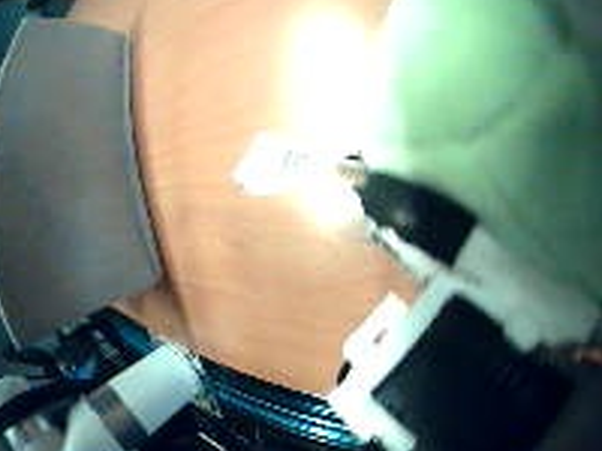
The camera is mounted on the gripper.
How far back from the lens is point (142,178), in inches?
8.0 inches
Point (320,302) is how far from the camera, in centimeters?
14.8 centimeters
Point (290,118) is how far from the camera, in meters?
0.132 meters
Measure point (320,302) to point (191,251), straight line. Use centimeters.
12.3 centimeters
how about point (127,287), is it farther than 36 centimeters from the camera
no
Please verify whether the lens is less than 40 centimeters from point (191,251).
yes
